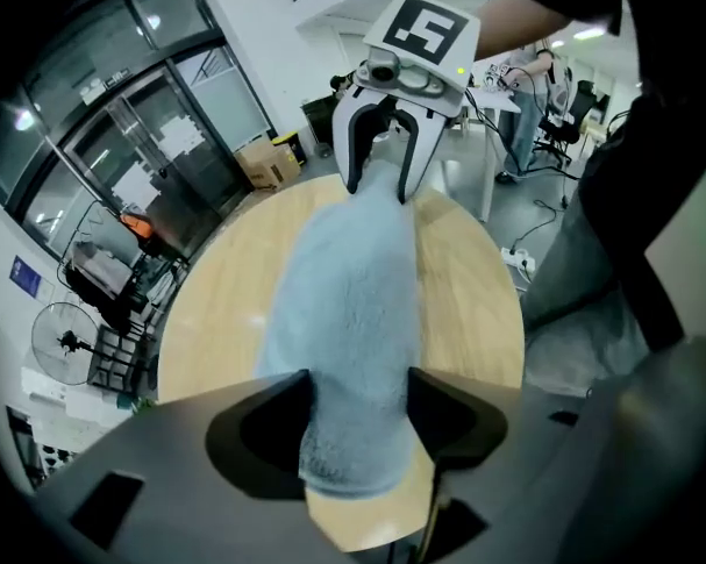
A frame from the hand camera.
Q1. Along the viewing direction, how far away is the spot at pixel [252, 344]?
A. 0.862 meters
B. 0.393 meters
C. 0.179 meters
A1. C. 0.179 meters

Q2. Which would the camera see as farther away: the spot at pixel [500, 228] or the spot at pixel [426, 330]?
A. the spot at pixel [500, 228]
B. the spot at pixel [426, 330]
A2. A. the spot at pixel [500, 228]

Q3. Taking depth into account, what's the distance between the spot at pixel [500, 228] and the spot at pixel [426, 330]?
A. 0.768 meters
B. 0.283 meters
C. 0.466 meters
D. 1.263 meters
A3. D. 1.263 meters

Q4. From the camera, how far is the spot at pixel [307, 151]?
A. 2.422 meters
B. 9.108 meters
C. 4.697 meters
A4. A. 2.422 meters

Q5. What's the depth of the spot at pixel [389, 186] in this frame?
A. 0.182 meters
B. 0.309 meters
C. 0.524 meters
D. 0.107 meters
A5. A. 0.182 meters

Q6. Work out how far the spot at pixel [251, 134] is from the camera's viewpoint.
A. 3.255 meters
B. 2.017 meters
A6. B. 2.017 meters

